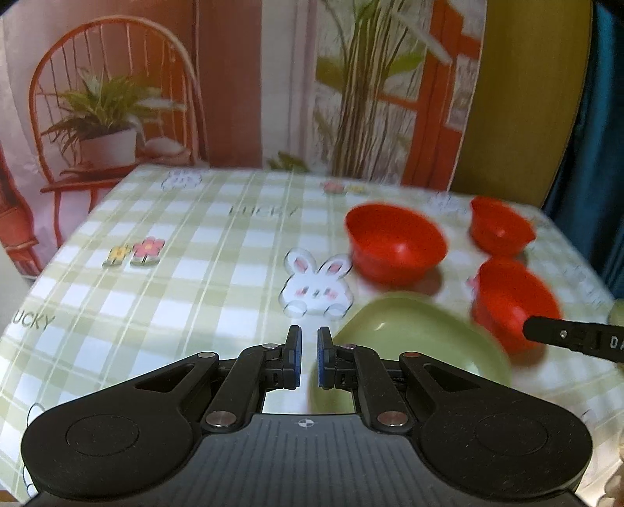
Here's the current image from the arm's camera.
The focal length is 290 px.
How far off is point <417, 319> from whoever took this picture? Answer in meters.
The z-distance from the camera to point <417, 319> is 0.244 meters.
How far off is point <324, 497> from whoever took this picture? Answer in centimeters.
The range from the camera to point <324, 497> is 3.8 centimeters.
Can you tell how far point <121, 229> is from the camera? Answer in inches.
The z-distance from the camera to point <121, 229> is 13.9 inches.
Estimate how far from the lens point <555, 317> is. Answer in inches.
The z-distance from the camera to point <555, 317> is 9.1 inches.
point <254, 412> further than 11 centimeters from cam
nope
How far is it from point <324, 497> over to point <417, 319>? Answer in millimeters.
Point <417, 319> lies at a distance from point <324, 497> of about 228 millimeters.
